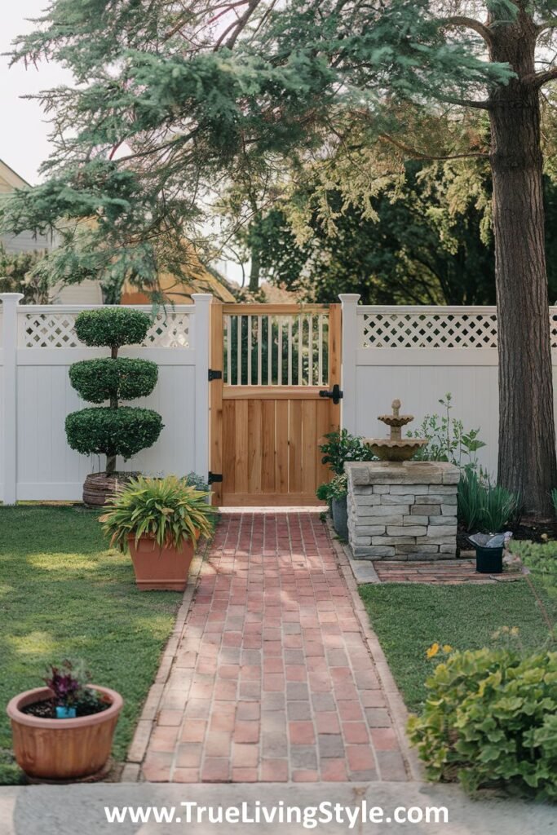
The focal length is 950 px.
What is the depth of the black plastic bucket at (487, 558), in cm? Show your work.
Edges: (475, 560), (502, 560)
Actual span ~ 19.0 cm
Apparent span = 502 - 475 = 27 px
Distance from the camera = focal length * actual span / apparent span = 950 * 19.0 / 27 = 668.5 cm
